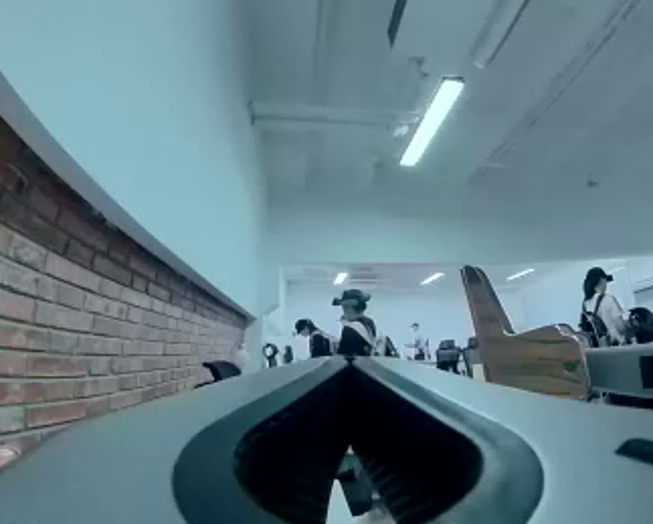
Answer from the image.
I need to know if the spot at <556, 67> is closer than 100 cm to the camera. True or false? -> false
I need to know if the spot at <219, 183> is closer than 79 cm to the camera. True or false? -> false
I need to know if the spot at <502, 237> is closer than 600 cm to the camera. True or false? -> true
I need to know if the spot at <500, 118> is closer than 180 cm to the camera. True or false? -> false
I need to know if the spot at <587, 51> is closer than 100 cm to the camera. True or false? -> false
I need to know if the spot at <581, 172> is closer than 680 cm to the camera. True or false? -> true
